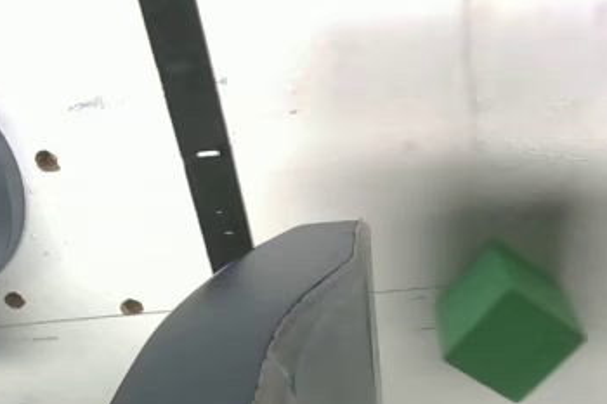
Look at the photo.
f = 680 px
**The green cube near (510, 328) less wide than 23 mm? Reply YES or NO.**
NO.

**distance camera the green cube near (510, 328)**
0.250 m.

